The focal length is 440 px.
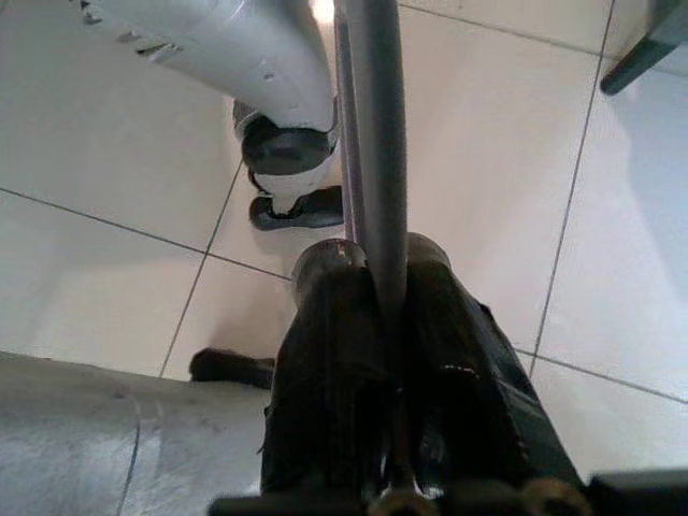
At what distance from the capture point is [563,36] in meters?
0.745

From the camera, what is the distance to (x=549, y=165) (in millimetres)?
702

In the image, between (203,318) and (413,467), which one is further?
(203,318)

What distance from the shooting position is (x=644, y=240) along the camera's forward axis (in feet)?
2.189

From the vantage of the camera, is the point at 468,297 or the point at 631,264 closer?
the point at 468,297

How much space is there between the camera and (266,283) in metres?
0.694

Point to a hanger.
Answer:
(375, 129)

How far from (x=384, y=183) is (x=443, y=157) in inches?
26.83

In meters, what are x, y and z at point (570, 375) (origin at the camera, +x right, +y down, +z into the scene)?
(0.331, 0.183, 0.638)

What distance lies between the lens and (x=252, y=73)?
0.274m

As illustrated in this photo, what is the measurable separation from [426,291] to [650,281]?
73.6 centimetres

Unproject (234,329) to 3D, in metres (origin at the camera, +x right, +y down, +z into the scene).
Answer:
(-0.170, 0.122, 0.679)

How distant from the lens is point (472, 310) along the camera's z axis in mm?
69

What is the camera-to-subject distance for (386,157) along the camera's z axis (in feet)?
0.216

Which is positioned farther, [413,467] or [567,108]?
[567,108]

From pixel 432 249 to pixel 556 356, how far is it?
656 mm

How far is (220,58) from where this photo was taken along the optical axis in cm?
25.4

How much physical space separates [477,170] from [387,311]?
2.243 ft
